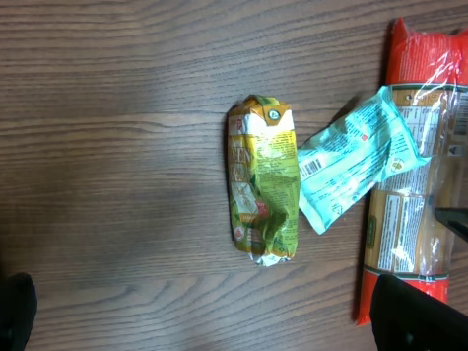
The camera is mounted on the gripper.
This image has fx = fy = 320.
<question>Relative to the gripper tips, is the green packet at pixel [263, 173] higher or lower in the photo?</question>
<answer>Higher.</answer>
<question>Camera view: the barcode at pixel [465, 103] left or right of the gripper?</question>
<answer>Right.</answer>
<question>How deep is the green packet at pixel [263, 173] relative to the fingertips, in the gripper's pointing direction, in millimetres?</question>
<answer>164 millimetres.</answer>
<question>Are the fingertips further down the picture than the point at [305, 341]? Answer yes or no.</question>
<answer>No.</answer>
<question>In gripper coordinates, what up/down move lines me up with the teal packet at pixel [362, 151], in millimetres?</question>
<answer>35 millimetres down.</answer>
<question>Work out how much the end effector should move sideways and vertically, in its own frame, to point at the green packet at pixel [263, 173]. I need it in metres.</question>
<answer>0.05 metres to the right, 0.04 metres down.</answer>
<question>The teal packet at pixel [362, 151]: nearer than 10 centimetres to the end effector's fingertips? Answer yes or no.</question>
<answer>No.</answer>
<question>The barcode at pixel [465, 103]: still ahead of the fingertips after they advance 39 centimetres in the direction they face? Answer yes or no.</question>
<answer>No.</answer>
